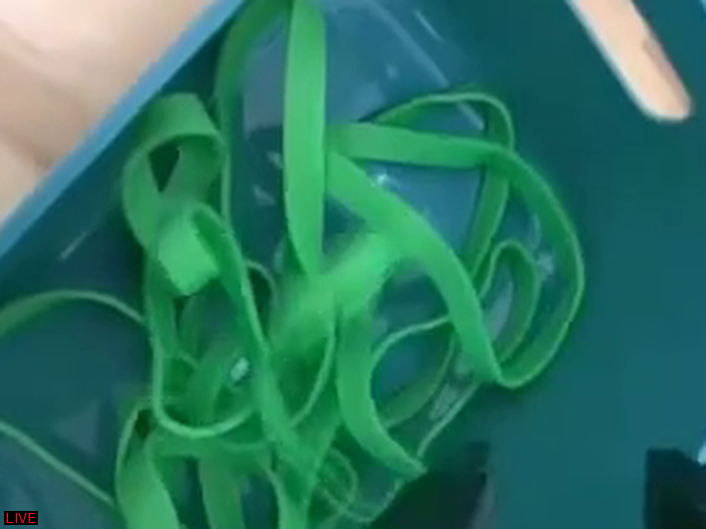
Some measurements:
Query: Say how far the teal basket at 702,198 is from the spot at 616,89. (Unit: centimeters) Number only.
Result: 2.6
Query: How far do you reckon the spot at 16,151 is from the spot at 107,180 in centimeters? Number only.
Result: 1.4
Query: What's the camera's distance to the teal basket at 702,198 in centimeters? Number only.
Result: 15.0
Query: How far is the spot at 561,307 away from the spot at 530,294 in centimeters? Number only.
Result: 0.7
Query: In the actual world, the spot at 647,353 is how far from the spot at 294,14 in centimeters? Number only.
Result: 8.8
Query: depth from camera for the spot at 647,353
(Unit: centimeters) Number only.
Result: 15.6
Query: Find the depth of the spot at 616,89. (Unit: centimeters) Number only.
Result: 15.0
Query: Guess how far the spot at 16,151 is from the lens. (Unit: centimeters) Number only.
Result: 14.5
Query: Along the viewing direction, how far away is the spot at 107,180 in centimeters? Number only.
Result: 14.5
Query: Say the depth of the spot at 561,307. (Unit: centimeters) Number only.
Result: 17.5
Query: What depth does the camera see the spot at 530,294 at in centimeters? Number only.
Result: 17.9
